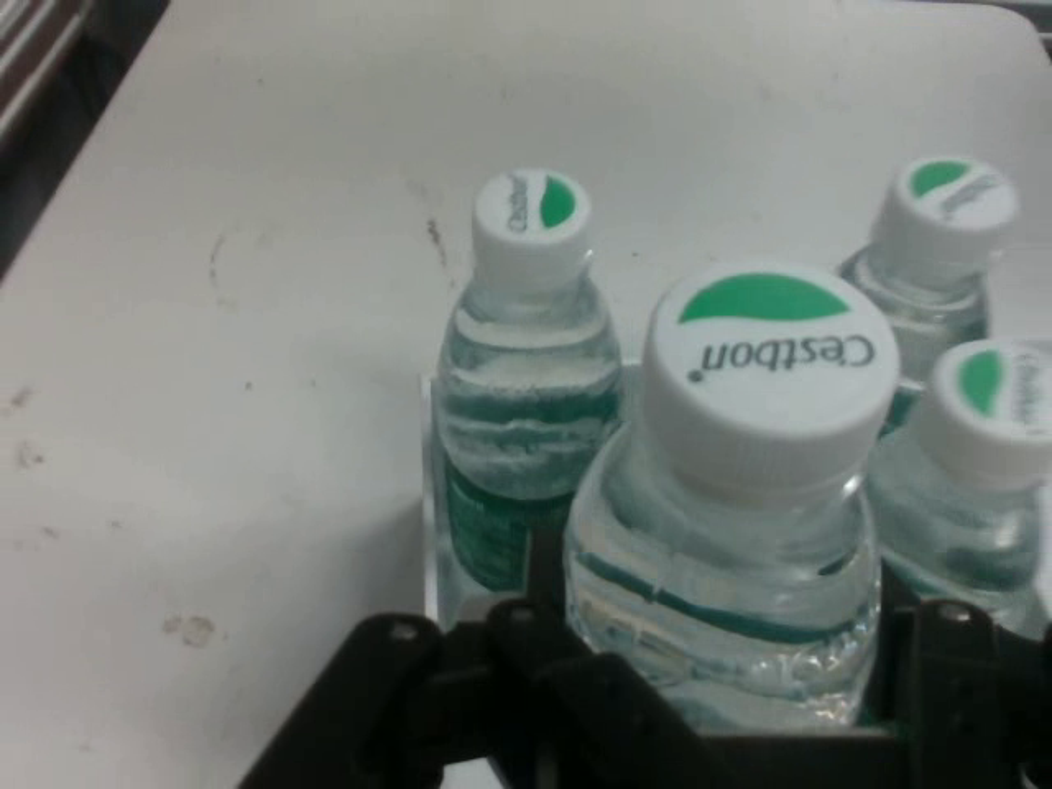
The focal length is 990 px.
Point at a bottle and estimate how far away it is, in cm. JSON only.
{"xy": [947, 214], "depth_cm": 27.3}
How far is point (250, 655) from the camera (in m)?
0.39
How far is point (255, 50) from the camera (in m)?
0.68
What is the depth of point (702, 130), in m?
0.62
